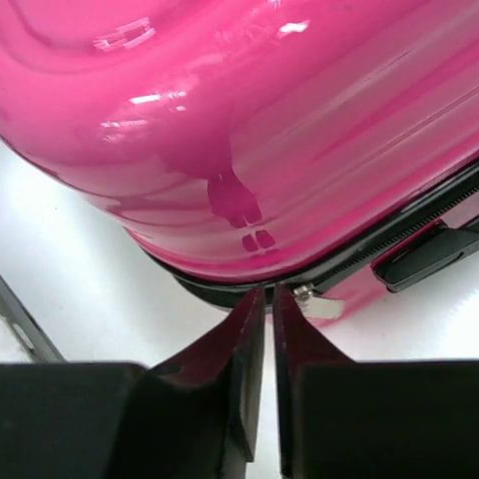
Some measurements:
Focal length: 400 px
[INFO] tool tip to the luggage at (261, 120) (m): 0.07
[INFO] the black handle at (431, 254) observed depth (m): 0.20
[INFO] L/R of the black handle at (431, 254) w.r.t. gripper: right
